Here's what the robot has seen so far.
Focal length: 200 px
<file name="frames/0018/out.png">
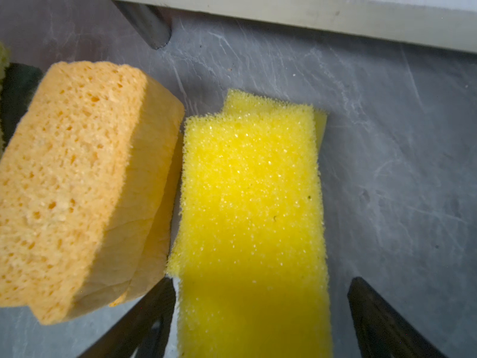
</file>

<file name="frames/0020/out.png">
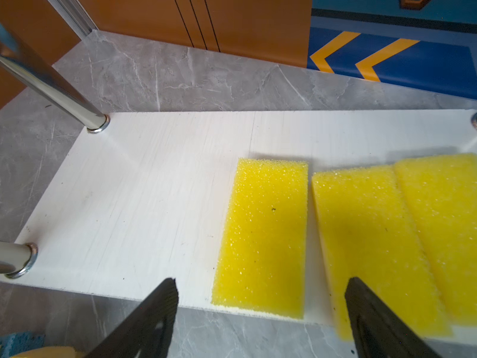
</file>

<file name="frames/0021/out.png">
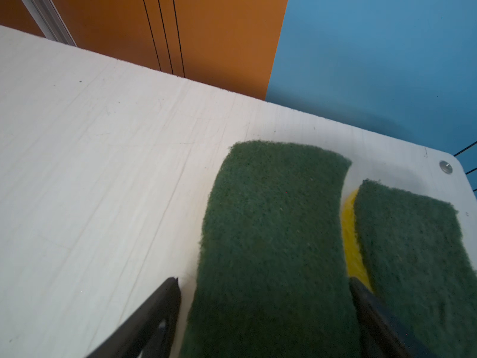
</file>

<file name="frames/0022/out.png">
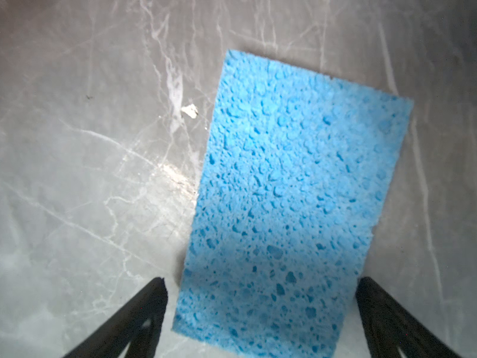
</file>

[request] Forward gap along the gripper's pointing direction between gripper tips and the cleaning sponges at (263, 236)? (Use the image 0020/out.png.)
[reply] Approx. 2.4 in.
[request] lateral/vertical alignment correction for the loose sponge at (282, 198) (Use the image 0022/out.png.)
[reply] Adjust 0.3 in to the right and 1.6 in up.
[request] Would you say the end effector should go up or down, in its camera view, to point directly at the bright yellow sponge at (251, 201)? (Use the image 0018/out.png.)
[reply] It's up.
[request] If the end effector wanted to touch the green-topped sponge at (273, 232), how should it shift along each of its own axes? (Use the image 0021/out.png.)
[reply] Roughly 0.2 in to the right, 0.7 in up and 0.6 in forward.
